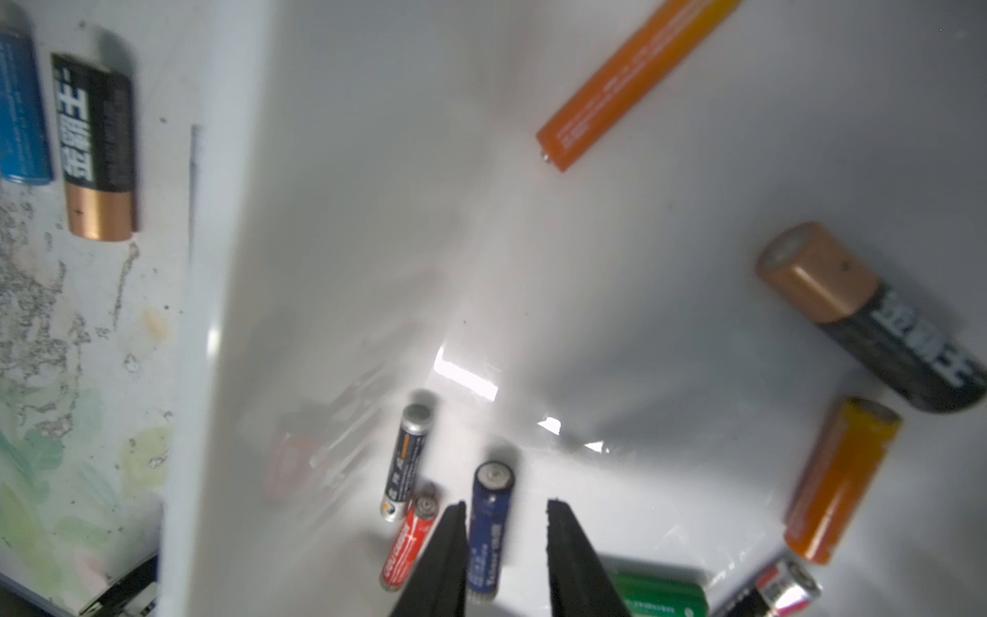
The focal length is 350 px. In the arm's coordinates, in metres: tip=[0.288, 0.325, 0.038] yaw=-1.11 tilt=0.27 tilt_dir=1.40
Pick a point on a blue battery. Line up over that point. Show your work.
Blue battery: at (495, 476)
Spot straight below the gripper: (512, 460)
Error right in the image ≈ -0.005 m
Error up in the image ≈ -0.003 m
Image right, in the arm's axes = (cos(yaw), sin(yaw)) = (cos(-1.11), sin(-1.11)) = (0.445, -0.896)
Image up, in the arm's axes = (-sin(yaw), cos(yaw)) = (0.896, 0.445)
Move = error right · image right + error up · image up = -0.005 · (0.445, -0.896) + (-0.003) · (0.896, 0.445) = (-0.005, 0.003) m
Goal = tip + move = (0.288, 0.325) + (-0.005, 0.003) = (0.283, 0.328) m
Distance to move = √((-0.005)² + 0.003²) = 0.006 m
Already lined up (within 0.02 m)? 0.006 < 0.02, so yes
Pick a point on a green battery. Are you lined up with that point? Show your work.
Green battery: at (653, 596)
Spot straight below the gripper: (512, 460)
Error right in the image ≈ 0.048 m
Error up in the image ≈ -0.037 m
Image right, in the arm's axes = (cos(yaw), sin(yaw)) = (cos(-1.11), sin(-1.11)) = (0.445, -0.896)
Image up, in the arm's axes = (-sin(yaw), cos(yaw)) = (0.896, 0.445)
Move = error right · image right + error up · image up = 0.048 · (0.445, -0.896) + (-0.037) · (0.896, 0.445) = (-0.012, -0.059) m
Goal = tip + move = (0.288, 0.325) + (-0.012, -0.059) = (0.276, 0.266) m
Distance to move = √((-0.012)² + (-0.059)²) = 0.060 m
Lined up (within 0.02 m)? 0.060 ≥ 0.02, so no
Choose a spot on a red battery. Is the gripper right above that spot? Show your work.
Red battery: at (392, 570)
Spot straight below the gripper: (512, 460)
Error right in the image ≈ -0.015 m
Error up in the image ≈ 0.013 m (as if seen from straight overhead; perspective puts the point's pixel below the landing spot)
Image right, in the arm's axes = (cos(yaw), sin(yaw)) = (cos(-1.11), sin(-1.11)) = (0.445, -0.896)
Image up, in the arm's axes = (-sin(yaw), cos(yaw)) = (0.896, 0.445)
Move = error right · image right + error up · image up = -0.015 · (0.445, -0.896) + 0.013 · (0.896, 0.445) = (0.005, 0.019) m
Goal = tip + move = (0.288, 0.325) + (0.005, 0.019) = (0.293, 0.344) m
Distance to move = √(0.005² + 0.019²) = 0.01965 m
Lined up (within 0.02 m)? 0.01965 < 0.02, so yes
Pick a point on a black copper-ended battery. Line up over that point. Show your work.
Black copper-ended battery: at (94, 97)
Spot straight below the gripper: (512, 460)
Error right in the image ≈ -0.126 m
Error up in the image ≈ 0.103 m
Image right, in the arm's axes = (cos(yaw), sin(yaw)) = (cos(-1.11), sin(-1.11)) = (0.445, -0.896)
Image up, in the arm's axes = (-sin(yaw), cos(yaw)) = (0.896, 0.445)
Move = error right · image right + error up · image up = -0.126 · (0.445, -0.896) + 0.103 · (0.896, 0.445) = (0.036, 0.159) m
Goal = tip + move = (0.288, 0.325) + (0.036, 0.159) = (0.324, 0.484) m
Distance to move = √(0.036² + 0.159²) = 0.163 m
Already lined up (within 0.02 m)? 0.163 ≥ 0.02, so no
